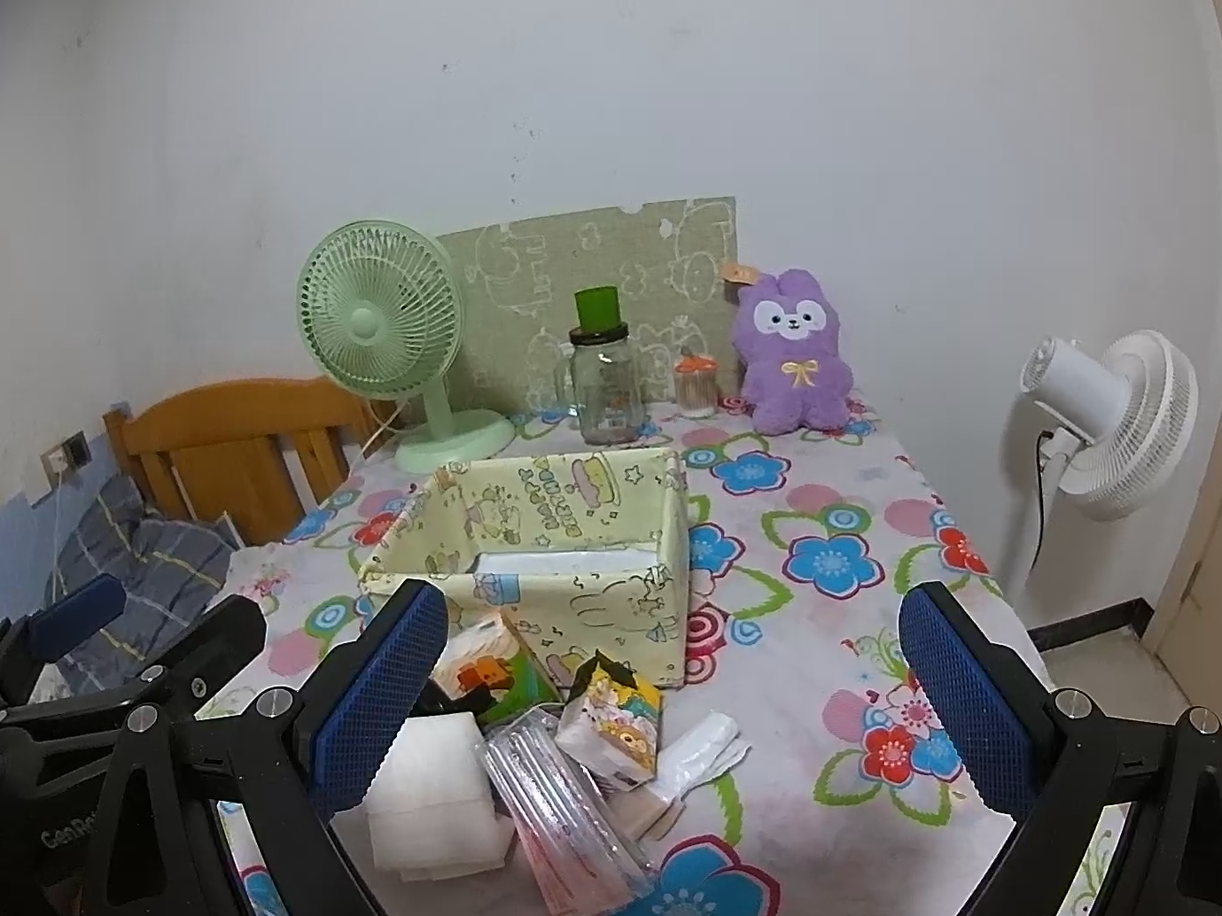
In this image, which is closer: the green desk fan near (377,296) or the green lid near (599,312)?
I'd say the green desk fan.

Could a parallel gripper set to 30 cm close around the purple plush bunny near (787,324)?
yes

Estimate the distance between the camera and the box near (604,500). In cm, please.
About 42.6 cm.

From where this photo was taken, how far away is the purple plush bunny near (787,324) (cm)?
Approximately 65.5 cm.

